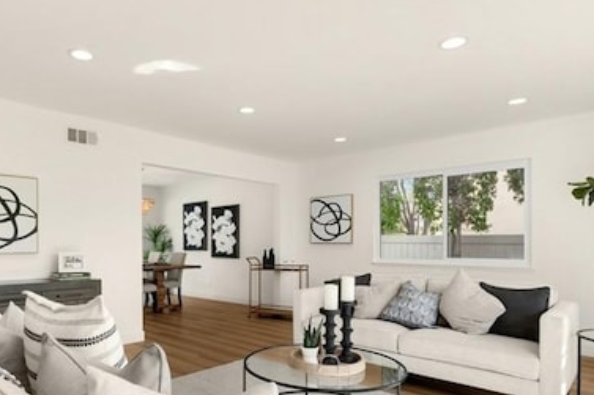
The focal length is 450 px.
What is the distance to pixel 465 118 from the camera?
5.15 meters

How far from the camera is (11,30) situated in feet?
8.72

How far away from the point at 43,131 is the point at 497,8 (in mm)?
3763

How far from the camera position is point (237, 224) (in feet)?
27.5

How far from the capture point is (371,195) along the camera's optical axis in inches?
259

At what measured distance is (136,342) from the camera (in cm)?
462

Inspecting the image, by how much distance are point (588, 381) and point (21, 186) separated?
517 cm

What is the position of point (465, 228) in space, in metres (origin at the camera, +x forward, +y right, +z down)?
(5.81, 1.99, 0.42)

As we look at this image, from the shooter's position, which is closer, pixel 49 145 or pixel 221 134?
pixel 49 145

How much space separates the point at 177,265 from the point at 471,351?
17.1 feet

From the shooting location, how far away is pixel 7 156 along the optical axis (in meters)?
3.83

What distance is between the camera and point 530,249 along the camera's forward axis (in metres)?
5.33

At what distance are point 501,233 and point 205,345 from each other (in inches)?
143

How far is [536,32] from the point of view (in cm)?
315

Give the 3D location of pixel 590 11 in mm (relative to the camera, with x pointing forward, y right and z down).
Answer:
(2924, 1589, -1002)

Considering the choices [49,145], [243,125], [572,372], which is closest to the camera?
[572,372]

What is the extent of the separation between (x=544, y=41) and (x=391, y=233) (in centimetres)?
346

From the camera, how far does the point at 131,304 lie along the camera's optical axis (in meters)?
4.68

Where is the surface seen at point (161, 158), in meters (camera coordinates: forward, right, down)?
(5.22, -1.62, -0.46)

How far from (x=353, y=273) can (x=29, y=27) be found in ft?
16.8

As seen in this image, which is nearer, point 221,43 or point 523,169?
point 221,43

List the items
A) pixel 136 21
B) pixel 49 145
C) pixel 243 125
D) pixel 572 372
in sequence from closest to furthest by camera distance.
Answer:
pixel 136 21
pixel 572 372
pixel 49 145
pixel 243 125

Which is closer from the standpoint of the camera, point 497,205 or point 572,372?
point 572,372
